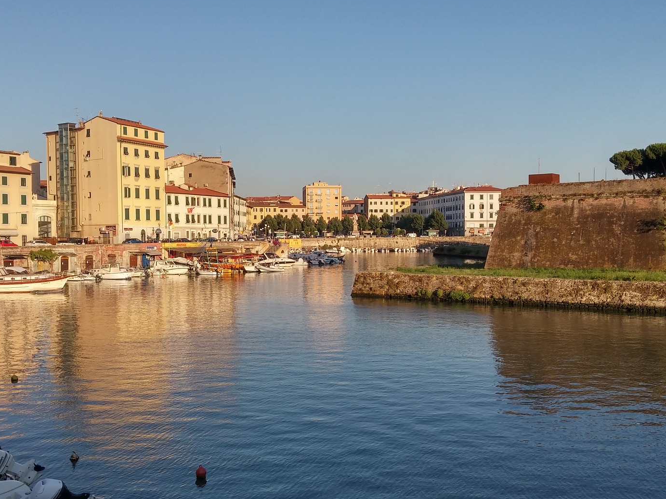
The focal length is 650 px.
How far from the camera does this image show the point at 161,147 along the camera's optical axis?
259ft

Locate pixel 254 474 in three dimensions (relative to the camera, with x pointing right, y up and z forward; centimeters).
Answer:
(-158, -457, 1320)

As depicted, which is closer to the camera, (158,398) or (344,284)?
(158,398)

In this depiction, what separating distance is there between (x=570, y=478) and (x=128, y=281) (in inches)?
2131

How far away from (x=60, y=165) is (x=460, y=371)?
226 ft

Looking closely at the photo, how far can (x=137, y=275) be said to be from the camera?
65.4m

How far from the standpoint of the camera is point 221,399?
18608 millimetres

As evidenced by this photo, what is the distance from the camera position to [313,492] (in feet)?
40.6

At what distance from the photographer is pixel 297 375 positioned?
21508 mm

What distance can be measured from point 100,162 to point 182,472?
221 ft

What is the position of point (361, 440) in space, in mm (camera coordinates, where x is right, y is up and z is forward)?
(655, -4428, 15135)

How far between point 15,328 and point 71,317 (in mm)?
4303

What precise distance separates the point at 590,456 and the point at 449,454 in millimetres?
3029

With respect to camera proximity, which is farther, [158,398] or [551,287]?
[551,287]

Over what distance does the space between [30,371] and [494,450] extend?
52.5 feet

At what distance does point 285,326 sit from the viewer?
32535mm

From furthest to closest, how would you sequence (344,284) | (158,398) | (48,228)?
(48,228) > (344,284) > (158,398)

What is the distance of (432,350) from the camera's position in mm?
25625

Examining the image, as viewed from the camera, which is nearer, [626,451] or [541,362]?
[626,451]

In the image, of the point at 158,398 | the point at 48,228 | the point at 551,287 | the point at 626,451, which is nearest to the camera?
the point at 626,451

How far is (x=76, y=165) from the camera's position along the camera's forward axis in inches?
3047

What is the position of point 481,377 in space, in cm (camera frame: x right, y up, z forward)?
(483, -415, 2133)

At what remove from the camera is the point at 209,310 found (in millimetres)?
39561
